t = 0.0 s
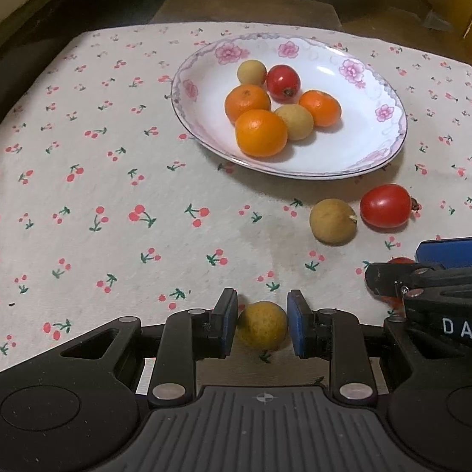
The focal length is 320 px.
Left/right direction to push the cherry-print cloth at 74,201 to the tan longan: right.
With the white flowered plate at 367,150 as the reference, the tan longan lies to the left in the picture.
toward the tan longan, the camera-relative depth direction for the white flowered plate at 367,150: closer
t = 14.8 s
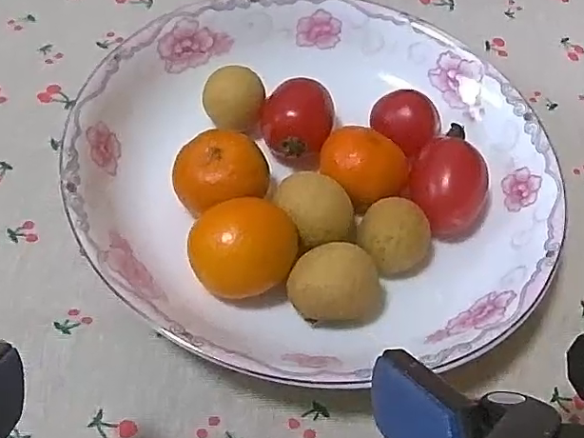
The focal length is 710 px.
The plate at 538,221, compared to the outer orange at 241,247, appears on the right side in the image.
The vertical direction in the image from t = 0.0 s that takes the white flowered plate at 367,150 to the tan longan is down.
